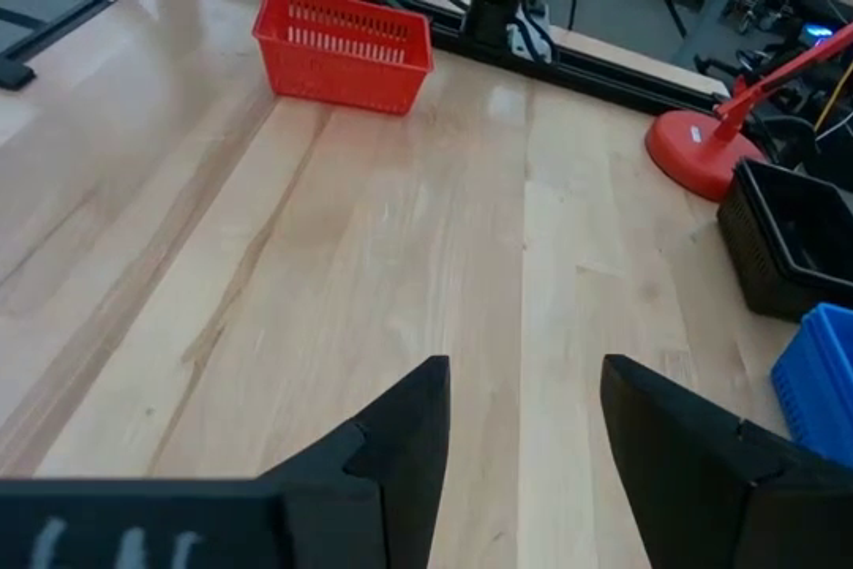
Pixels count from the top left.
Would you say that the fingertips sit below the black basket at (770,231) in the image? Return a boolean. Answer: True
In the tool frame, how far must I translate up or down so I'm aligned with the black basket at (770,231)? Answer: 4.9 centimeters down
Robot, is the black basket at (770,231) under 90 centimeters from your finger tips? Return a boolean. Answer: True
